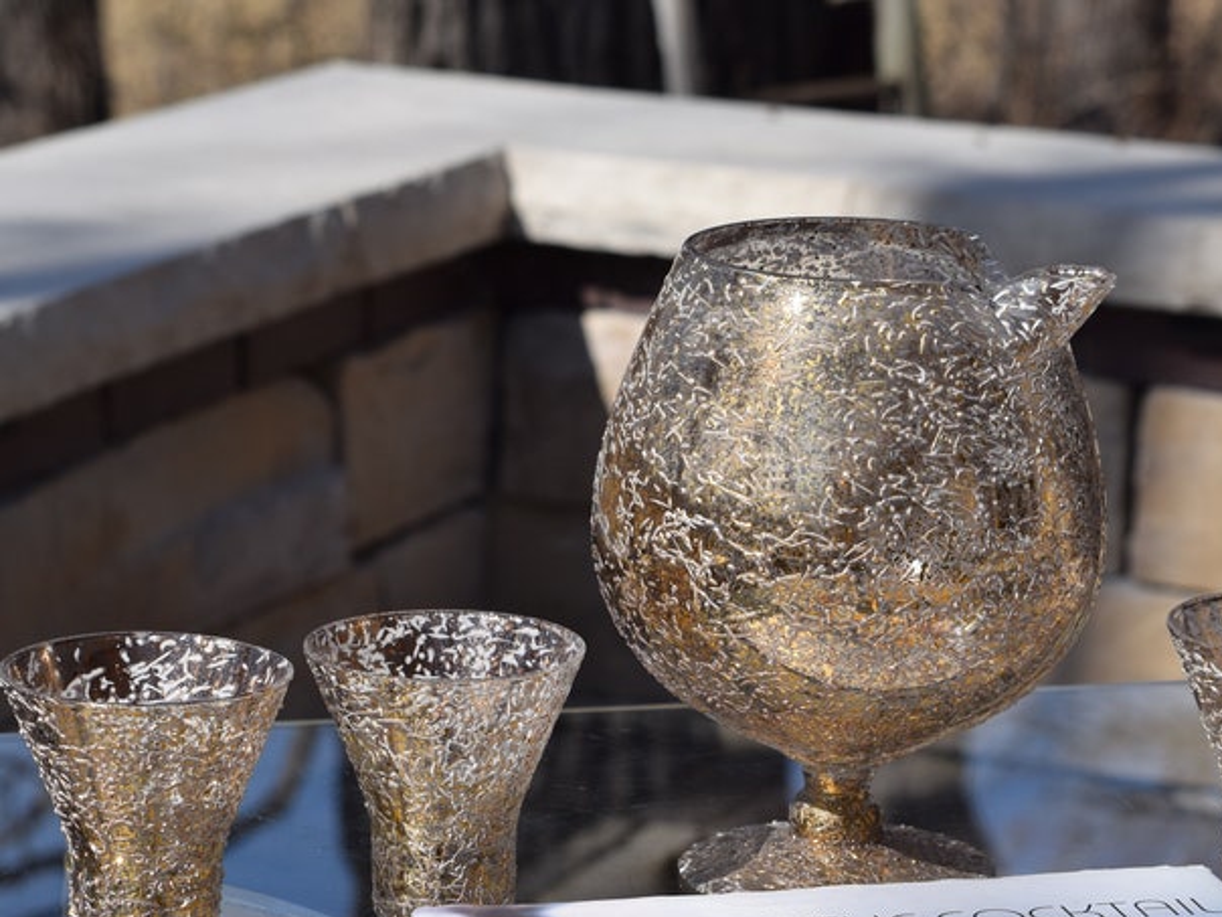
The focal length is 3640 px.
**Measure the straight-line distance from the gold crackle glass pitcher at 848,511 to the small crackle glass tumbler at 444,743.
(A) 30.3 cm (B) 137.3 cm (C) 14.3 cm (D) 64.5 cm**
(C) 14.3 cm

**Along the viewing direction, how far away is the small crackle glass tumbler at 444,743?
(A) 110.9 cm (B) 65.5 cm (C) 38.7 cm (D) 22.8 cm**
(A) 110.9 cm

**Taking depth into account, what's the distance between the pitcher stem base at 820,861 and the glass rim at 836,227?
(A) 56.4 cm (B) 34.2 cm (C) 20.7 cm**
(C) 20.7 cm

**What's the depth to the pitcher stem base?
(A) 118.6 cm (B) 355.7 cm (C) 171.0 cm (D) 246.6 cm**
(A) 118.6 cm

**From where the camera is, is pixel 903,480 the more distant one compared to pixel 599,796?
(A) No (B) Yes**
(A) No

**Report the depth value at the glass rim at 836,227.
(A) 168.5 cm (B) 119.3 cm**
(B) 119.3 cm

